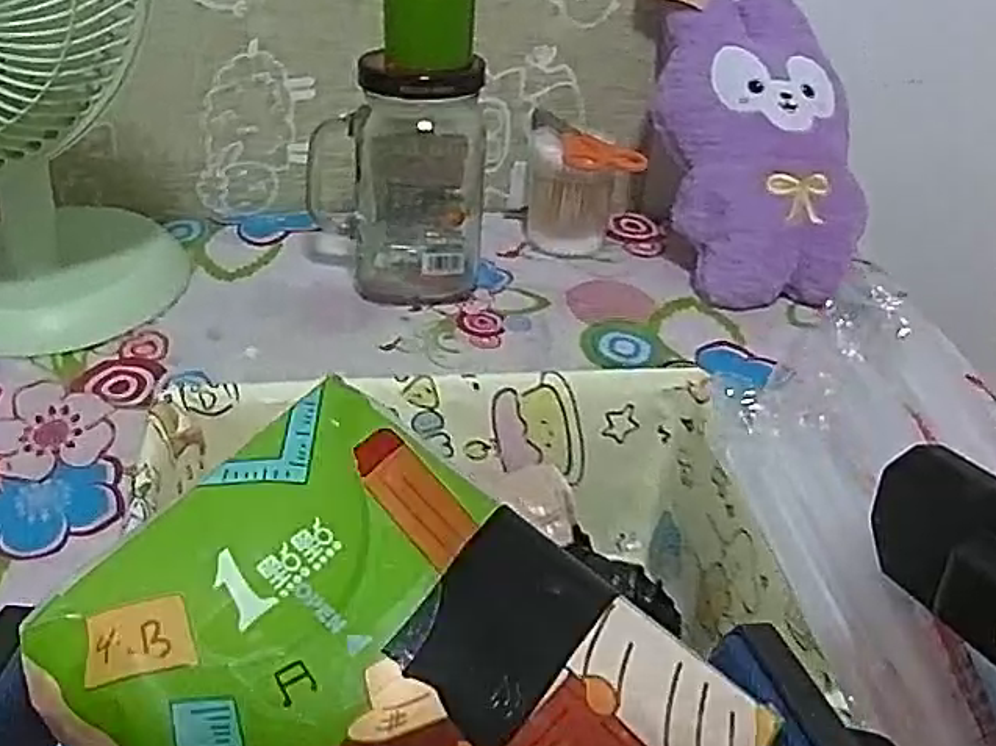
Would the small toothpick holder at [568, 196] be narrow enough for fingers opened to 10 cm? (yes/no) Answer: Yes.
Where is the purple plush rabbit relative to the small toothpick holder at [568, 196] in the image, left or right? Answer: right
